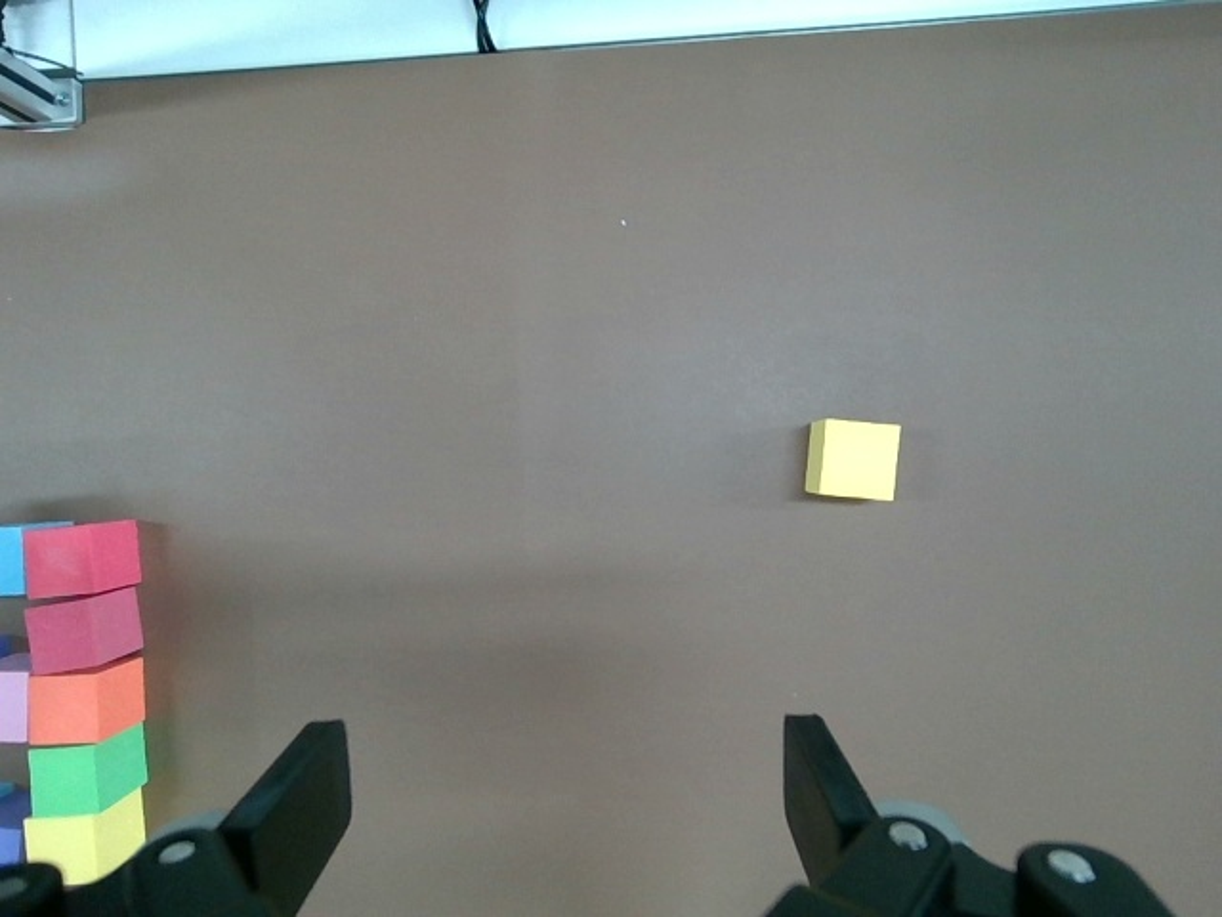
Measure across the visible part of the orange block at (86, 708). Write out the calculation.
Actual span ≈ 6.4 cm
Endpoints: (79, 671), (94, 742)
Span in the image = sqrt((94 - 79)^2 + (742 - 671)^2) = 73 px
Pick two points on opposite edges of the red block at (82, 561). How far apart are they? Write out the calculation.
Actual span ≈ 5.8 cm
Endpoints: (79, 526), (85, 593)
Span in the image = sqrt((85 - 79)^2 + (593 - 526)^2) = 67 px
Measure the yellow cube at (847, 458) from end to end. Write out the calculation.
Actual span ≈ 7.0 cm
Endpoints: (808, 455), (895, 463)
Span in the image = sqrt((895 - 808)^2 + (463 - 455)^2) = 87 px
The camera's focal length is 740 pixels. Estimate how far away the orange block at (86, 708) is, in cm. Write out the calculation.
Distance from the camera = focal length * actual span / span in the image = 740 * 6.4 / 73 = 64.9 cm
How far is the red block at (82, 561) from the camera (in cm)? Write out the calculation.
Distance from the camera = focal length * actual span / span in the image = 740 * 5.8 / 67 = 64.1 cm
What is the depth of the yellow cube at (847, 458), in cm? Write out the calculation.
Distance from the camera = focal length * actual span / span in the image = 740 * 7.0 / 87 = 59.5 cm
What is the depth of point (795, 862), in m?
0.663
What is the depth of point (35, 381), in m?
0.700
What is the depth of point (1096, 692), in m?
0.646
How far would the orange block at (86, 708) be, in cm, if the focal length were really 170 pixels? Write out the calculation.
Distance from the camera = focal length * actual span / span in the image = 170 * 6.4 / 73 = 14.9 cm
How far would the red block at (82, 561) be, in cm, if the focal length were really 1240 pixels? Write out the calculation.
Distance from the camera = focal length * actual span / span in the image = 1240 * 5.8 / 67 = 107.3 cm
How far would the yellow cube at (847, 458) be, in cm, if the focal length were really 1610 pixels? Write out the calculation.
Distance from the camera = focal length * actual span / span in the image = 1610 * 7.0 / 87 = 129.5 cm
